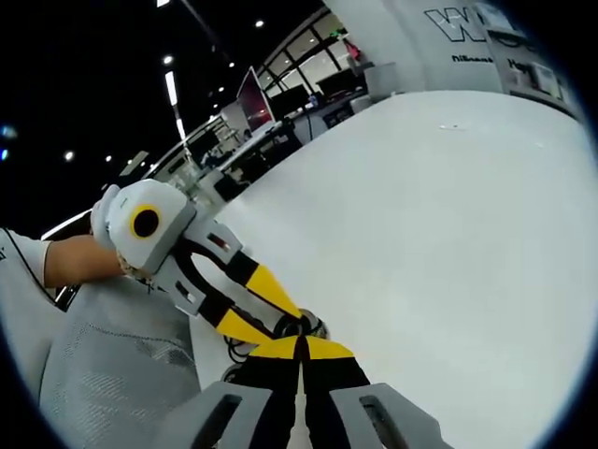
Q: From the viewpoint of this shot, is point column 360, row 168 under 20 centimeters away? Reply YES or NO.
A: NO
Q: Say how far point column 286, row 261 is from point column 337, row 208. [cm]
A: approximately 9.7 centimeters
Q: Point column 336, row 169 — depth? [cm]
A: approximately 34.4 centimeters
